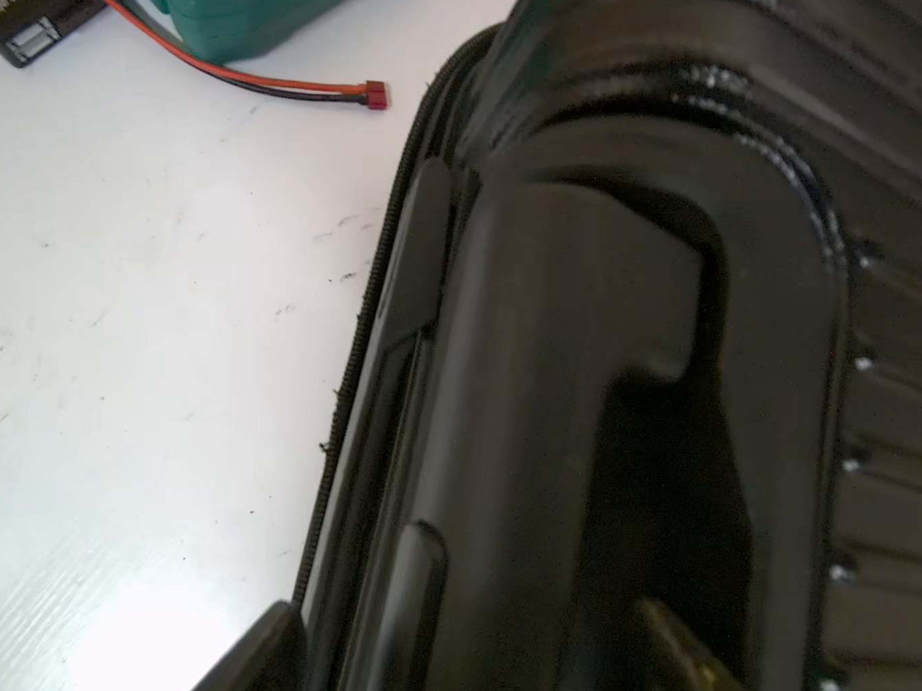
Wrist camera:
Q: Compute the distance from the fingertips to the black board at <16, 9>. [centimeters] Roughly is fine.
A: 30 cm
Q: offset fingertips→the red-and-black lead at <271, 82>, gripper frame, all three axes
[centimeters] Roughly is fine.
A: left 11 cm / up 10 cm / forward 22 cm
